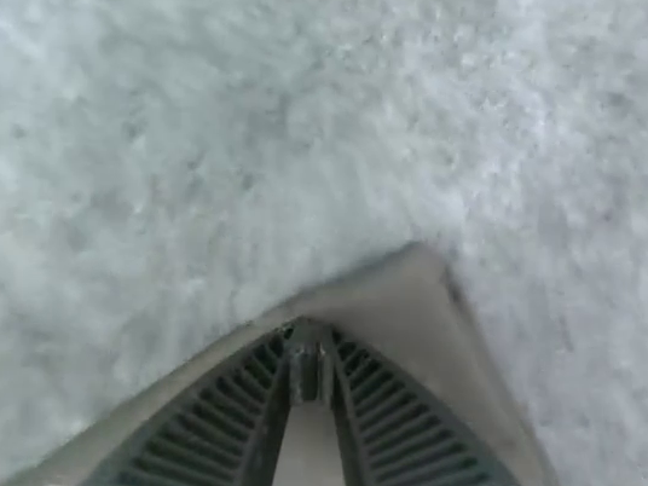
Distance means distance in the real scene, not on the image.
how far apart the point at x=406, y=296 and the point at x=172, y=371
Round it. -> About 6 centimetres.
Tell me the distance from the viewpoint to the dark shirt at x=433, y=342. Round it. -> About 14 centimetres.
Under 6 centimetres from the camera, the point at x=637, y=218? -> Nope.
